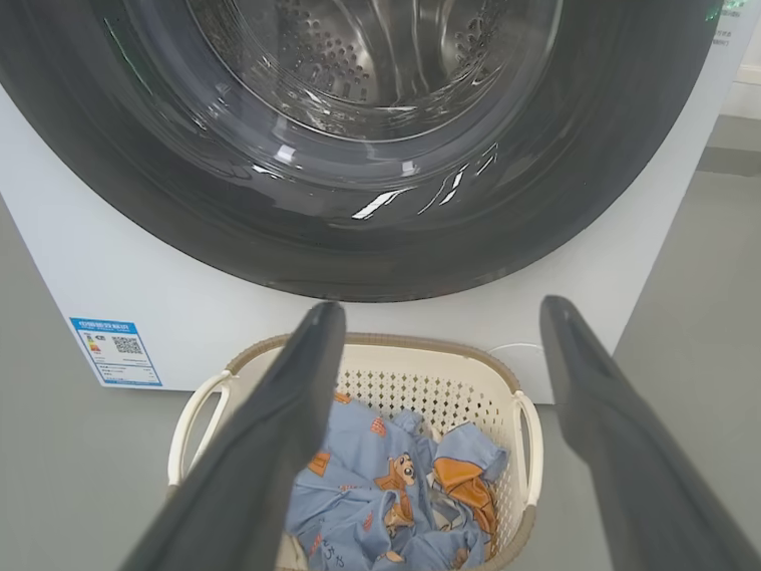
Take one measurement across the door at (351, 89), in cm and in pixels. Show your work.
Physical size ~ 44.9 cm
Edges: (5, 89), (691, 89)
Size in the image = 691 - 5 = 686 px
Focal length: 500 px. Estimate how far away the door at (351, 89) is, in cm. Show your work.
Distance from the camera = focal length * physical size / size in the image = 500 * 44.9 / 686 = 32.7 cm
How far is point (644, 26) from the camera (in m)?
0.309
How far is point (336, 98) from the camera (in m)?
0.419
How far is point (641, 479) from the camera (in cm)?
7.2
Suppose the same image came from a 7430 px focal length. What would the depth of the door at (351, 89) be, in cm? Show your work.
Distance from the camera = focal length * physical size / size in the image = 7430 * 44.9 / 686 = 486.3 cm
